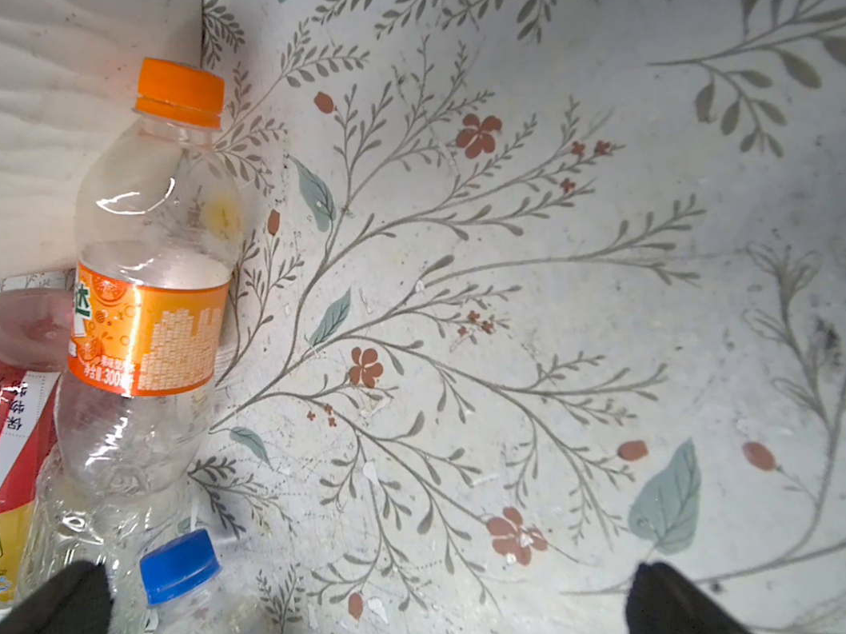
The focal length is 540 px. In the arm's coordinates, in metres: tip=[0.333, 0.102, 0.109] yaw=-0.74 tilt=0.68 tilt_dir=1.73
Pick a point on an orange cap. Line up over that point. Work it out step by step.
Orange cap: at (181, 91)
Where the gripper would land: (522, 432)
Gap right in the image: about -0.108 m
Gap up in the image: about 0.108 m
Image right, in the arm's axes = (cos(yaw), sin(yaw)) = (cos(-0.74), sin(-0.74)) = (0.738, -0.674)
Image up, in the arm's axes = (-sin(yaw), cos(yaw)) = (0.674, 0.738)
Move = gap right * image right + gap up * image up = -0.108 * (0.738, -0.674) + 0.108 * (0.674, 0.738) = (-0.007, 0.152) m
New position = tip + move = (0.333, 0.102) + (-0.007, 0.152) = (0.326, 0.254) m
Length of the move = sqrt((-0.007)^2 + 0.152^2) = 0.152 m
Lined up before the move (within 0.02 m)? 0.152 >= 0.02, so no
